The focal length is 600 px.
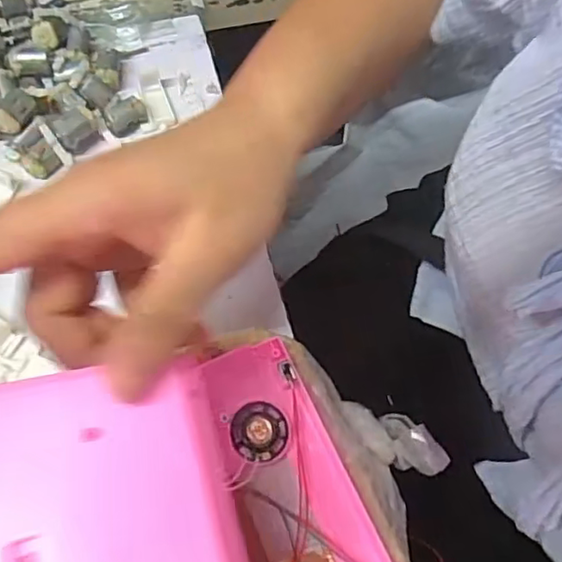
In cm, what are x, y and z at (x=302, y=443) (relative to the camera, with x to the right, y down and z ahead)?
(1.0, 7.9, 30.1)

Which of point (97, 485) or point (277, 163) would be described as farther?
point (277, 163)

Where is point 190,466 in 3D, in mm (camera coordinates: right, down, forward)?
(-30, 60, 196)

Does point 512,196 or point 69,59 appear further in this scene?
point 69,59

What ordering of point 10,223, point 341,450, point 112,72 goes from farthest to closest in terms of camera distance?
point 112,72, point 341,450, point 10,223

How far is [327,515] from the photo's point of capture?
29.3cm

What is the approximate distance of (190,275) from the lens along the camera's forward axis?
198 mm

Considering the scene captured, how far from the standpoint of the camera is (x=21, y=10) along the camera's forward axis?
1.302ft

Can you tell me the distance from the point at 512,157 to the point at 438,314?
164mm

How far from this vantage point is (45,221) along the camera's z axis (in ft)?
0.60

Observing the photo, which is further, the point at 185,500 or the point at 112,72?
the point at 112,72

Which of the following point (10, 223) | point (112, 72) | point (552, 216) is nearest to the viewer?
point (10, 223)

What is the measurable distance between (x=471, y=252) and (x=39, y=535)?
213 mm

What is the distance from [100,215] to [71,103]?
0.782 ft

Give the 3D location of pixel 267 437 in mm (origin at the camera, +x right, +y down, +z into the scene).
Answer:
(-7, 75, 293)

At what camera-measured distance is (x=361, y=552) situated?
0.28m

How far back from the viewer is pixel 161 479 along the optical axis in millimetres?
193

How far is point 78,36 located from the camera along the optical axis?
1.336ft

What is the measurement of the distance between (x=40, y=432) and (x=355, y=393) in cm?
27.4

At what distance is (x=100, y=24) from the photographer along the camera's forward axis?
428mm

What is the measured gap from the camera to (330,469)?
0.974 ft

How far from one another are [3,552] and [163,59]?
1.161ft

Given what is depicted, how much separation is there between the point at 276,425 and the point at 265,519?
0.140 feet
